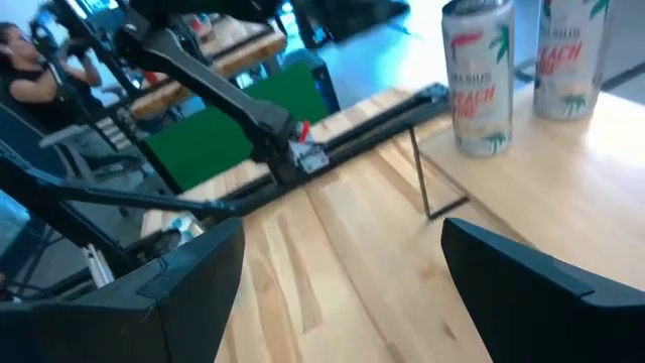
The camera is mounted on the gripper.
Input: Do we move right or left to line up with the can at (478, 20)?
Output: Right
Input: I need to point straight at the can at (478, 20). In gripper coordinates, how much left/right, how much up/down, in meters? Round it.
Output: Right 0.11 m and up 0.08 m
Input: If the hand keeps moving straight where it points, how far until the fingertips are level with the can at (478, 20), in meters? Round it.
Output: 0.18 m
